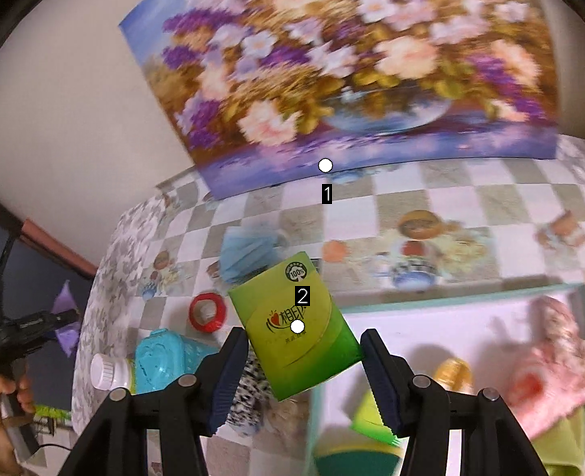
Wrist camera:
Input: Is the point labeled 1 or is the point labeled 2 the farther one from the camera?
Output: point labeled 1
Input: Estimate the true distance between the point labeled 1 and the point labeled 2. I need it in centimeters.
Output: 28.2
